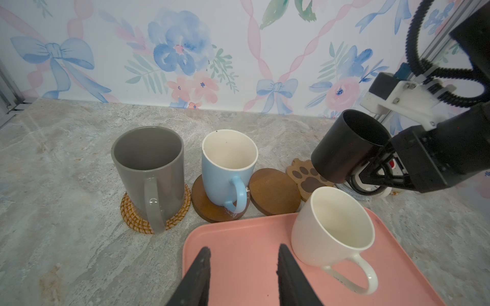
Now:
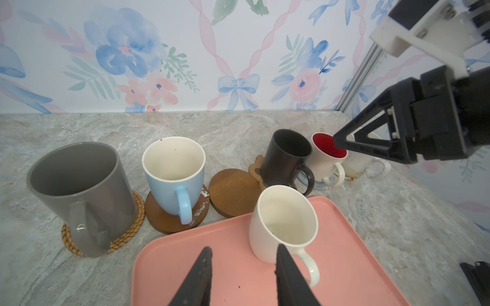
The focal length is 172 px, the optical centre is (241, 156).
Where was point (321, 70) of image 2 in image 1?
[362, 79]
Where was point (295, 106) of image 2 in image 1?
[329, 114]
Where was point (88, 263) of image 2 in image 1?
[142, 238]
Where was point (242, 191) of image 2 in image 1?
[281, 191]
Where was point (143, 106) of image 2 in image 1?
[186, 103]
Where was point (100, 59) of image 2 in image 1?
[156, 56]
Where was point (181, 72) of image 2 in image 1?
[225, 73]
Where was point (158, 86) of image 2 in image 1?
[202, 84]
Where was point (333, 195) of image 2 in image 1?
[374, 207]
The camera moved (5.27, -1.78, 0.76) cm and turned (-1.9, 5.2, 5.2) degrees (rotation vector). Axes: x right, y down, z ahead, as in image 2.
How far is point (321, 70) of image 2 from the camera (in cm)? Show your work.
In image 1: (362, 79)
Lens distortion: small, but non-square pixels can throw off triangulation
Depth by eye ≈ 64.0 cm
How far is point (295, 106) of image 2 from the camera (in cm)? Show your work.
In image 1: (329, 114)
Lens distortion: small
With the camera's turn undone = (329, 114) rotated by (1.9, -5.2, -5.2) degrees = (307, 103)
Shift in x = 307 − 295 = 12 px
Pixels from centre = 307 − 241 = 66 px
Depth = (focal length × move right − pixels from centre × move ahead) ÷ shift = (172 × 5.27 − 66 × 0.76) ÷ 12 = (906.44 − 50.16) ÷ 12 = 856.28 ÷ 12 = 71.4 cm
